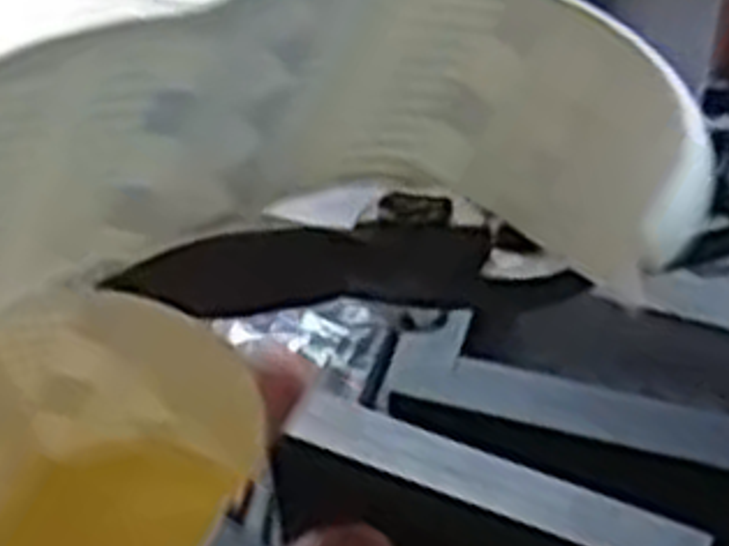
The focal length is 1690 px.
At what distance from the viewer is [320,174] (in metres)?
0.277

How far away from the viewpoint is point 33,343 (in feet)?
0.880

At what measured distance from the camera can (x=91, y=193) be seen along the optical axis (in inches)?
10.23

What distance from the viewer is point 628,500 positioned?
34.17 inches

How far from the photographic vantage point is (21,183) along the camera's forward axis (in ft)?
0.835

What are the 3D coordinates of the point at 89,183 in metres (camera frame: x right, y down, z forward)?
(-0.042, -0.014, 0.258)

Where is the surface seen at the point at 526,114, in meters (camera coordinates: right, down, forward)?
(0.025, -0.024, 0.259)

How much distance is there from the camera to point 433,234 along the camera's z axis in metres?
0.273

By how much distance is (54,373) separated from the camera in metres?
0.274

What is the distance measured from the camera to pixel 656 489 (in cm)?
88.2

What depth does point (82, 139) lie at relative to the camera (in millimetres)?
253

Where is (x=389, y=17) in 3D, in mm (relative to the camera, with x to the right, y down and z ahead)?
(4, -39, 258)
